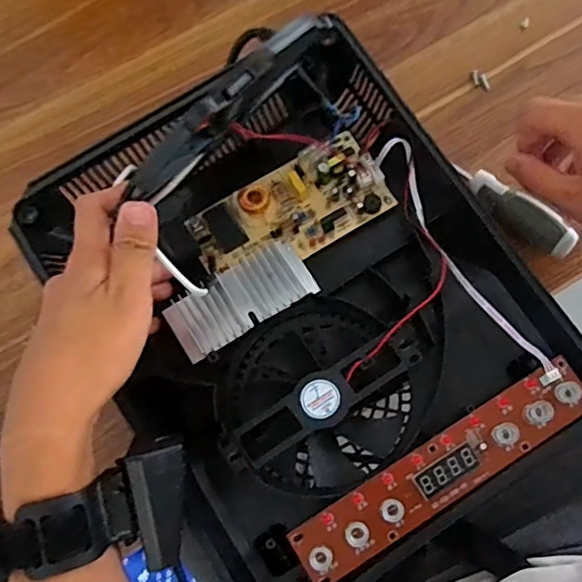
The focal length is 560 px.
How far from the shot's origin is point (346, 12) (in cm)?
50.3

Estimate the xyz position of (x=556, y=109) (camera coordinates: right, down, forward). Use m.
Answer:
(0.155, -0.105, 0.326)

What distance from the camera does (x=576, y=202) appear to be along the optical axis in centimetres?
33.3

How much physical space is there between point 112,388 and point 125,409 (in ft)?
0.216

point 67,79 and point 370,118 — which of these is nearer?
point 370,118

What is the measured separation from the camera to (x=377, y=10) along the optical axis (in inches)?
19.69

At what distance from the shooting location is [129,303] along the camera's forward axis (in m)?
0.310

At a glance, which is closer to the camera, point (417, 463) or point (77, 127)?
point (417, 463)

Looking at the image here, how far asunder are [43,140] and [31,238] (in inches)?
5.18

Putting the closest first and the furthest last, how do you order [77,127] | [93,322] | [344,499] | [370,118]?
[93,322] → [344,499] → [370,118] → [77,127]

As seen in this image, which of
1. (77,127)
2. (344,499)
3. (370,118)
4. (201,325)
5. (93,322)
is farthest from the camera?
(77,127)

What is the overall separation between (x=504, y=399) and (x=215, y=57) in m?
0.366

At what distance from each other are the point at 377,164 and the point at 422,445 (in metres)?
0.206

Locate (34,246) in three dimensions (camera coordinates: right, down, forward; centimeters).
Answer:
(-17.0, -2.7, 41.0)

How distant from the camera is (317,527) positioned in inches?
13.00

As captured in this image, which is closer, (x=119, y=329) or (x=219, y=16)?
(x=119, y=329)

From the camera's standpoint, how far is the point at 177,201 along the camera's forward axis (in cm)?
43.9

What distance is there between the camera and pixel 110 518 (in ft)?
0.968

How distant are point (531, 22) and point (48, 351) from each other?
0.449 metres

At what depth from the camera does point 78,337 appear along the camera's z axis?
0.976 feet

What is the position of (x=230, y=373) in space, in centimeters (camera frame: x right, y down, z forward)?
(-4.1, 5.8, 39.5)

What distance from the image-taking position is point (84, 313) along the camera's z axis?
11.86 inches

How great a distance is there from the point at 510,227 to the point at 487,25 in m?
0.188
